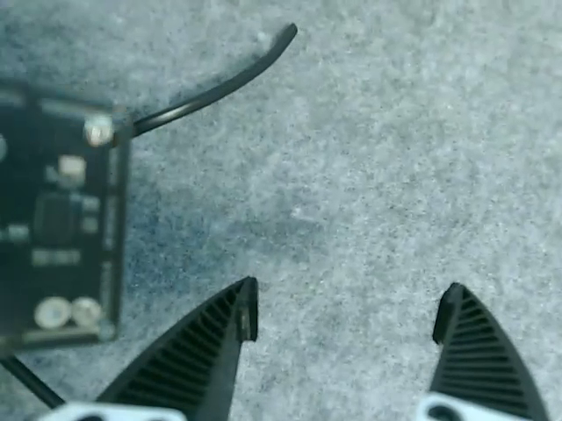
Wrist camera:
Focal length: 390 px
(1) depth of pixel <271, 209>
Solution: about 169 millimetres
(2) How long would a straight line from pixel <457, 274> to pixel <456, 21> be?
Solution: about 124 millimetres
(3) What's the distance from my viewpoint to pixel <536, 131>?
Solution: about 193 millimetres
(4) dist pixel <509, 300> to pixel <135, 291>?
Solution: about 161 millimetres
